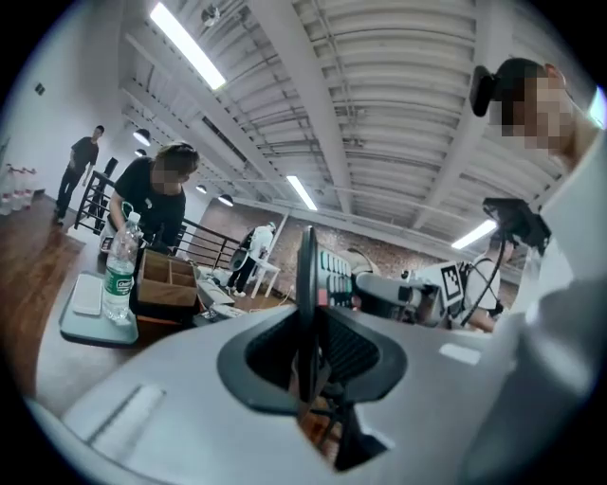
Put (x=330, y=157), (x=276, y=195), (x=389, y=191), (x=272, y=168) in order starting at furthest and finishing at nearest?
(x=276, y=195), (x=272, y=168), (x=389, y=191), (x=330, y=157)

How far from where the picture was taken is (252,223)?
4.99 m

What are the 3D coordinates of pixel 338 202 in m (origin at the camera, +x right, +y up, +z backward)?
(0.913, 0.921, -3.739)

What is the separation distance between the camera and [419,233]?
260.7 centimetres

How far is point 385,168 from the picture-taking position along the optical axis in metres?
2.01

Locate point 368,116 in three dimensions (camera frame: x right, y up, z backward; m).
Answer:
(0.781, 1.454, -1.353)

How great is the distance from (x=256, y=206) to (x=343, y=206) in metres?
3.38

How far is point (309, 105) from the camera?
1.19 metres

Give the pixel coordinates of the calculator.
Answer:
(307, 312)

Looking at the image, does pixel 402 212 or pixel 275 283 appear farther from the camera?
pixel 275 283

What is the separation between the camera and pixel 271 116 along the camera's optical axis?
1838 millimetres

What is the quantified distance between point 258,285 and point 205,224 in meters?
5.04

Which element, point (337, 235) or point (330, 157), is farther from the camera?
point (337, 235)

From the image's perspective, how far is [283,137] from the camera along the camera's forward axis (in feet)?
7.39

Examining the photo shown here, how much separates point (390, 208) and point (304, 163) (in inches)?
84.35

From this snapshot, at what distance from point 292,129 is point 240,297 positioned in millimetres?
3175

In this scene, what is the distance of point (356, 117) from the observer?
143.1cm

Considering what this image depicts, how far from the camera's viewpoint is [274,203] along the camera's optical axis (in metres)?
4.70
